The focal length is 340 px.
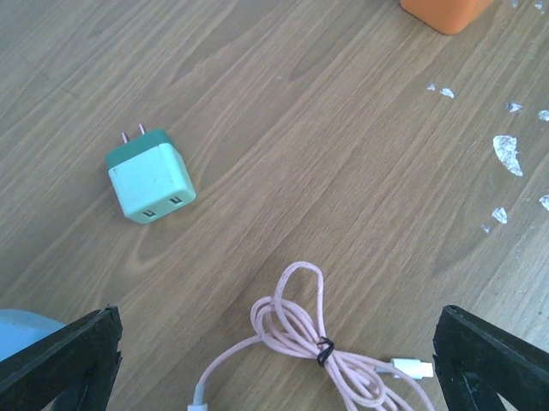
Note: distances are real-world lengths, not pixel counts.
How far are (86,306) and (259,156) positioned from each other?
0.142m

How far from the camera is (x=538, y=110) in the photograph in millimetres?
202

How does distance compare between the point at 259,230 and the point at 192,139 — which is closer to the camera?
the point at 259,230

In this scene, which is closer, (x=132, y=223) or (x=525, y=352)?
(x=525, y=352)

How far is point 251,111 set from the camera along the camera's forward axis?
0.750 feet

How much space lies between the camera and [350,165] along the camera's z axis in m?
0.208

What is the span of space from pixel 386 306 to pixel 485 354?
0.113 meters

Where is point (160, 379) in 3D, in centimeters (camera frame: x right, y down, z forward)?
(-6.3, 9.5, 18.6)

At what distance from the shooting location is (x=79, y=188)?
229 millimetres

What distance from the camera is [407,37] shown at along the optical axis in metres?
0.230

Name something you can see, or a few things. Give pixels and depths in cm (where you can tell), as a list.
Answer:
- pink cable (317, 348)
- mint green USB charger (150, 175): 19.5 cm

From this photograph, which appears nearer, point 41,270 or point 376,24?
point 41,270

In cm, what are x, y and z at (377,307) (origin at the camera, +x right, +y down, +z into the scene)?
(5.7, 5.4, 18.2)

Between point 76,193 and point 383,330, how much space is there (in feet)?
0.699

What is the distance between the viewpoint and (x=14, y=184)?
0.238 meters

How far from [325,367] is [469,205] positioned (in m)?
0.121

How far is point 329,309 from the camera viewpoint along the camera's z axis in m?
0.185

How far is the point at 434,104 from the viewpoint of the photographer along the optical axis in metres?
0.212
